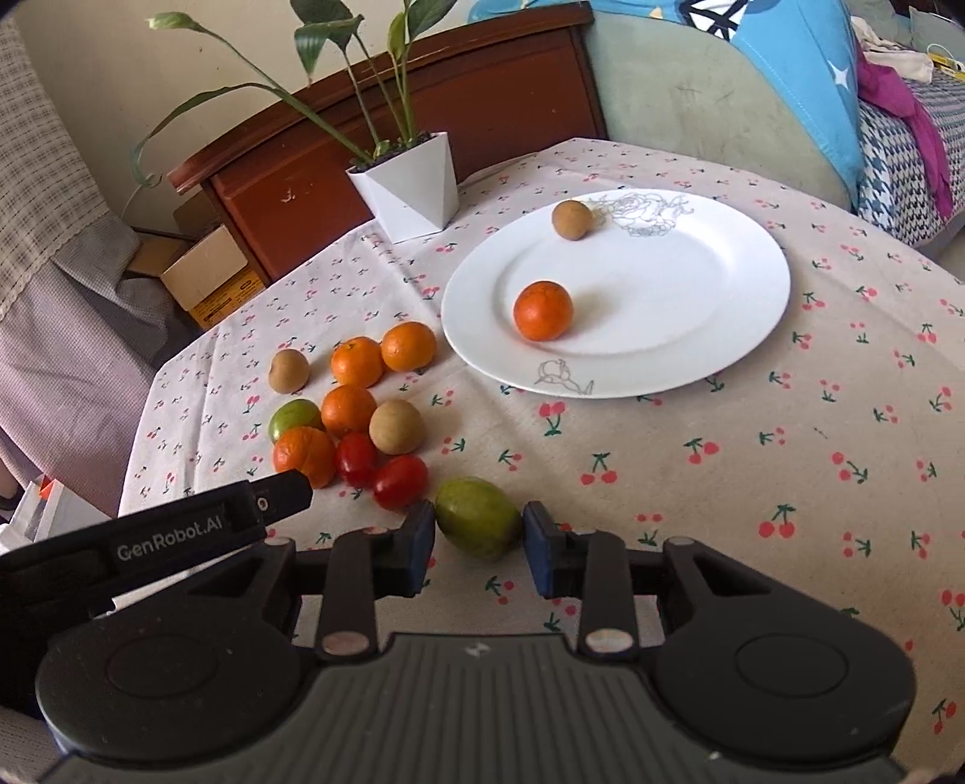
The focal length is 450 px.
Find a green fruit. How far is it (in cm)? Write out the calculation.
Position in the image: (477, 526)
Opposite edges: (443, 482), (510, 549)
Apparent span = √((510 - 443)² + (549 - 482)²) = 95 px
Real span ≈ 3.1 cm
Depth = focal length · real span / apparent span = 450 · 3.1 / 95 = 14.7 cm
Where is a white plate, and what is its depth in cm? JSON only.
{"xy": [724, 337], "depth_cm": 18.2}
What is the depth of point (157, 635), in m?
0.048
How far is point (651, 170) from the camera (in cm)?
34.5
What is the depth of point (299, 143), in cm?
36.9
